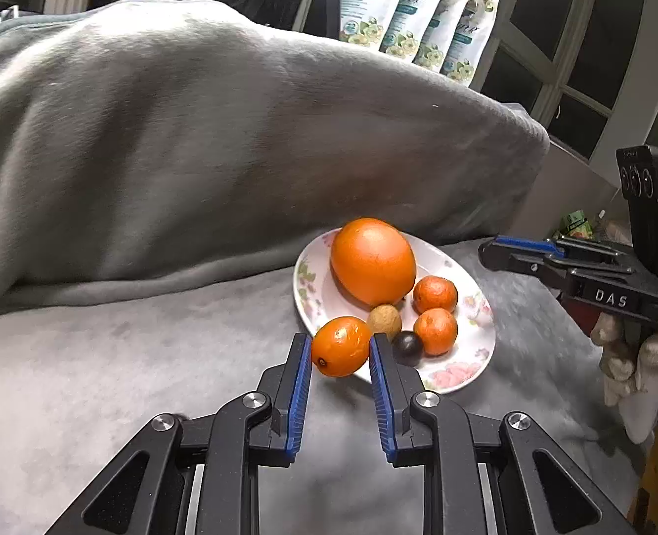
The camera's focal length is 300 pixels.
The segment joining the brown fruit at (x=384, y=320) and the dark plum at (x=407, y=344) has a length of 26 millimetres.
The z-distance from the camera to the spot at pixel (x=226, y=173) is 186 millimetres.
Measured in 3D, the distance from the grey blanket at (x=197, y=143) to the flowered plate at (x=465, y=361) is 245 millimetres.
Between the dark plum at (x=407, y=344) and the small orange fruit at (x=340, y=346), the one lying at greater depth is the dark plum.
